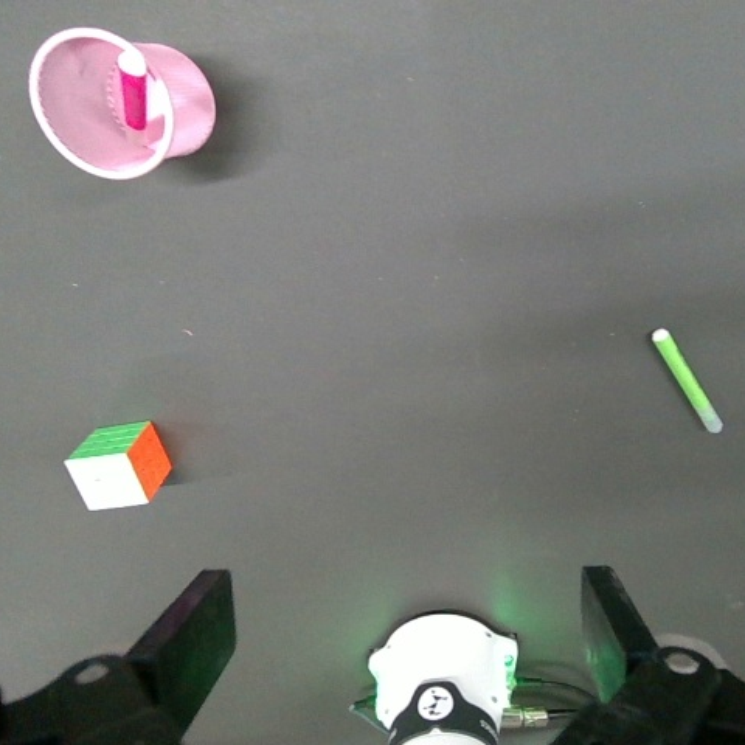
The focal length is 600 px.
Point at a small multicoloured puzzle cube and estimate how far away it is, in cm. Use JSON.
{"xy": [120, 463], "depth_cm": 56.9}
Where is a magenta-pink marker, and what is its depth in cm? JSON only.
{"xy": [132, 95], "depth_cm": 39.6}
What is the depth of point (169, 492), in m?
0.651
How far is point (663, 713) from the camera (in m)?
0.090
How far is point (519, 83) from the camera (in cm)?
47.2
